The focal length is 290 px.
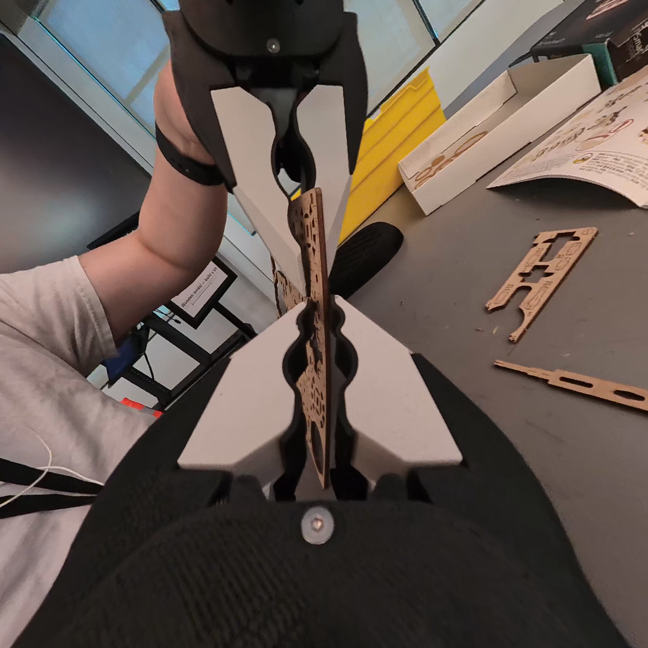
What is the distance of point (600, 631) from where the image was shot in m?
0.042

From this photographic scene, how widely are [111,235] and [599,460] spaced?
915 mm

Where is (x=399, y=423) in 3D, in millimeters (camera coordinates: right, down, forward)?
(19, 25, 73)

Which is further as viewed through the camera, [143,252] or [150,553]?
[143,252]

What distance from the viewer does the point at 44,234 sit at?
125.4cm

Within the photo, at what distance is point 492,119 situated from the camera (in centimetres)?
39.4

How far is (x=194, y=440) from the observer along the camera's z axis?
0.225 ft

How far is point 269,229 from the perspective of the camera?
0.144 m

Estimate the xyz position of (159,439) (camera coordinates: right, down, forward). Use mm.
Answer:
(-40, 28, 69)

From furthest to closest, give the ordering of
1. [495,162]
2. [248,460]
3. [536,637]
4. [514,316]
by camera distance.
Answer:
[495,162], [514,316], [248,460], [536,637]

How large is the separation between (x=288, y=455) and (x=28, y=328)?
0.400m

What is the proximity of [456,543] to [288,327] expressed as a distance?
3.17 inches

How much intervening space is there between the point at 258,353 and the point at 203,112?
0.115 m

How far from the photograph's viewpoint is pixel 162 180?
28.5cm

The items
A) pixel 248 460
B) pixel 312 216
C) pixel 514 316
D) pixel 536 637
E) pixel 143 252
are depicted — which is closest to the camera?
pixel 536 637

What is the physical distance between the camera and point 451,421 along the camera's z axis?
73 millimetres

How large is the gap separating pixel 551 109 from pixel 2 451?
561 mm

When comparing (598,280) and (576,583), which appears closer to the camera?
(576,583)

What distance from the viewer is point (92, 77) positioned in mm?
2187

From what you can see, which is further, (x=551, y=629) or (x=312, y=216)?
(x=312, y=216)

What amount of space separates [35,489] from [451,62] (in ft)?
11.300

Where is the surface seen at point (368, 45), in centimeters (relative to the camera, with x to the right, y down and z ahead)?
(35.8, -228.6, 236.9)

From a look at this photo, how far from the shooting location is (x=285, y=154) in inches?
6.85
